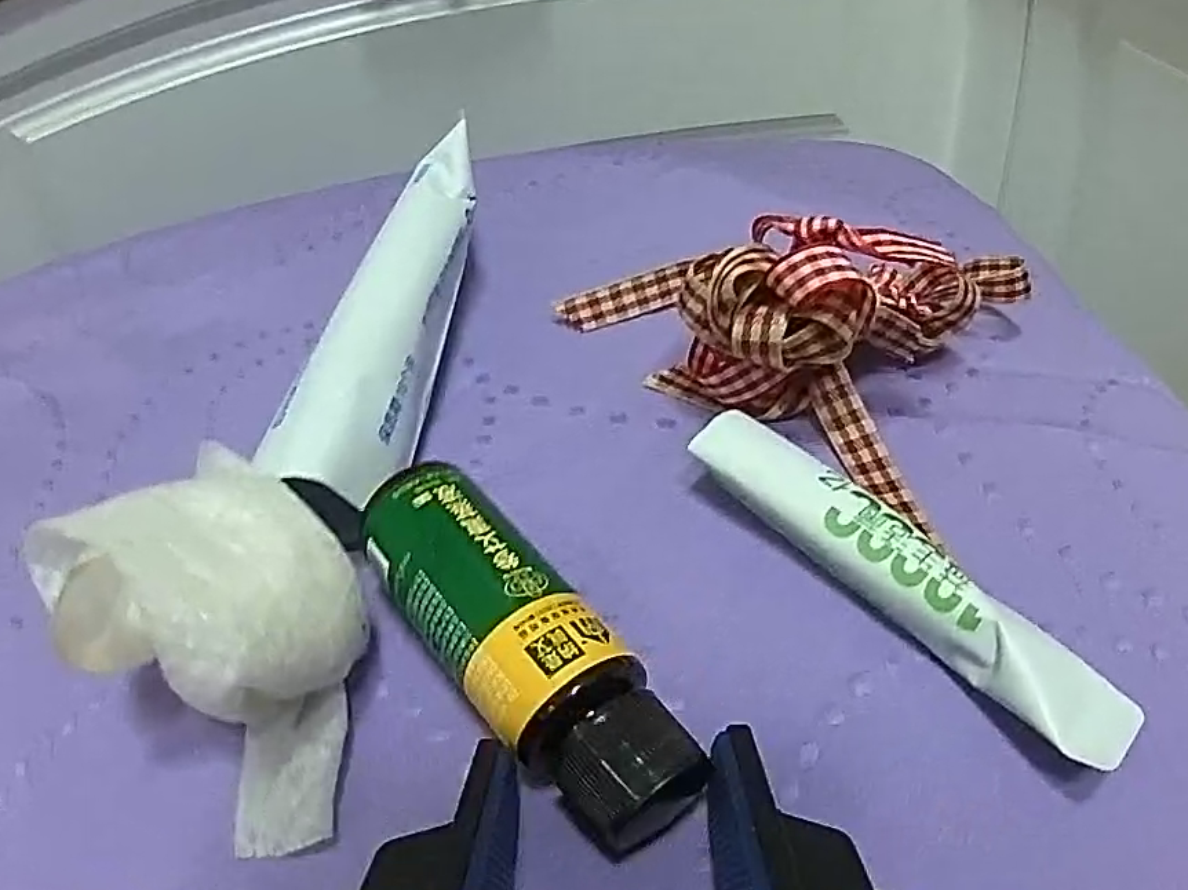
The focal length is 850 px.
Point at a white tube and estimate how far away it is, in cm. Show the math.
Location: (833, 521)
Endpoints: (890, 621), (943, 553)
Size in the image = √((943 − 890)² + (621 − 553)²) = 86 px
Physical size ≈ 1.4 cm
Distance from the camera = focal length × physical size / size in the image = 850 × 1.4 / 86 = 13.8 cm
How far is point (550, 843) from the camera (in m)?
0.12
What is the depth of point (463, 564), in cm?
13.1
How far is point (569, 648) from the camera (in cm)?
12.1
